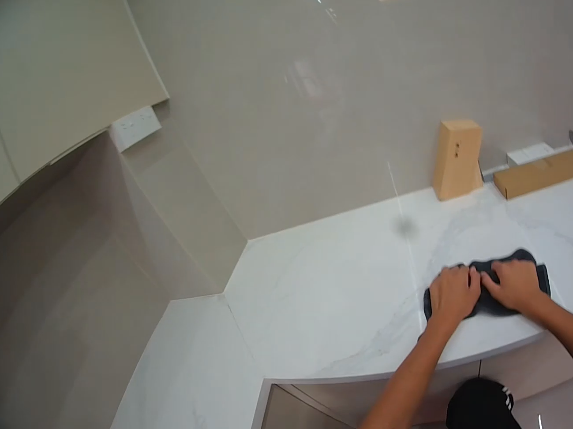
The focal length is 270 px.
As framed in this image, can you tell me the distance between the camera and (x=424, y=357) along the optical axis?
13.71 inches

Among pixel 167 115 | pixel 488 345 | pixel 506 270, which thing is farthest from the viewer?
pixel 167 115

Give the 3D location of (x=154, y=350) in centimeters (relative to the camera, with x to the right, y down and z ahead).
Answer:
(-47.5, 46.0, 77.6)

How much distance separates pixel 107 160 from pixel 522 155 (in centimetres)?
130.3

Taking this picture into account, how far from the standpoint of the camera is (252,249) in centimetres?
106.3

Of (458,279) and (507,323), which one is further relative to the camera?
(458,279)

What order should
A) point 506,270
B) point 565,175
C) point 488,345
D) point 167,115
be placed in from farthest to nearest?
1. point 167,115
2. point 565,175
3. point 506,270
4. point 488,345

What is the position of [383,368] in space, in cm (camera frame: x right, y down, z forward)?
(16.9, 28.9, 42.3)

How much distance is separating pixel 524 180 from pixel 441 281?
43.1 centimetres

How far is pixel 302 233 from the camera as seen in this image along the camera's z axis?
0.99 m

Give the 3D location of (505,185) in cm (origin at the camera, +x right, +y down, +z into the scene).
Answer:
(59.5, -8.2, 56.6)

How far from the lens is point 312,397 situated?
0.61 meters

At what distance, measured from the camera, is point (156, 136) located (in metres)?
0.77

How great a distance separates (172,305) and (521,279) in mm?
1115

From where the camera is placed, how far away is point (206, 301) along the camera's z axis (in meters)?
0.90

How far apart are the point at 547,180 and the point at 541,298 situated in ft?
1.33

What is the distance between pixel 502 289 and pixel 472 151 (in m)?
0.42

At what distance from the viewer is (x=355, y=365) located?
46.2cm

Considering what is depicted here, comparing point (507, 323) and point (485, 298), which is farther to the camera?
point (485, 298)

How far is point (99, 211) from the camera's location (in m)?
0.84

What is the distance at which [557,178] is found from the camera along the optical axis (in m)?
0.46

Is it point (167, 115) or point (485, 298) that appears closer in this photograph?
point (485, 298)

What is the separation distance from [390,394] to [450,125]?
663 mm
